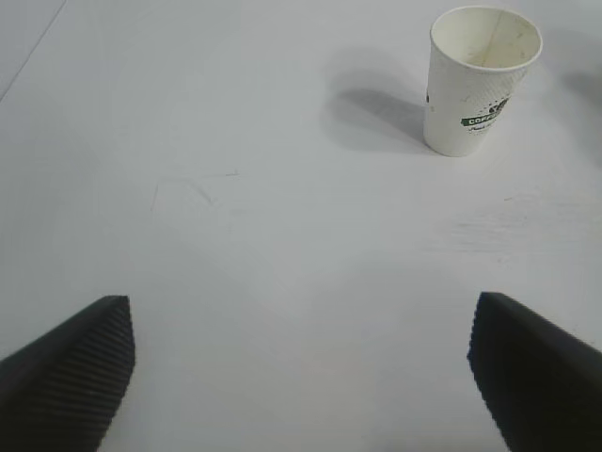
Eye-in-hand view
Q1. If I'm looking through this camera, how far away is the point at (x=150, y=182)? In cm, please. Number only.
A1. 42.9

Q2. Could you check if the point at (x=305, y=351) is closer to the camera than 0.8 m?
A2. yes

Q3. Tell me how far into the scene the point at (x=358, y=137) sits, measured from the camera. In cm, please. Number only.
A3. 45.6

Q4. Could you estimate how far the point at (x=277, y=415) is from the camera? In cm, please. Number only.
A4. 32.1

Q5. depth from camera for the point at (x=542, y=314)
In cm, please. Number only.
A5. 35.8

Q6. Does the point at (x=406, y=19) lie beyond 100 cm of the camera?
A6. no

